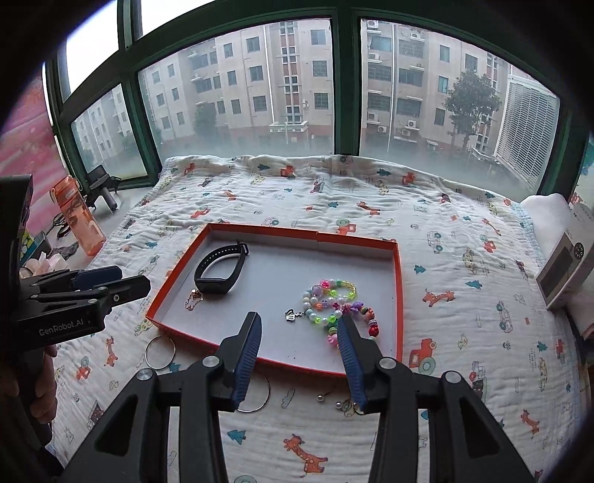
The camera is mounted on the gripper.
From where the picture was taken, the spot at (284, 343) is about 24.2 centimetres away.
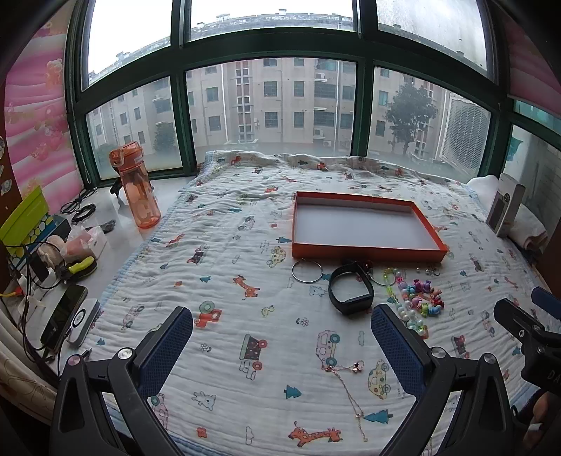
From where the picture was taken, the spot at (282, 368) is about 21.6 centimetres away.
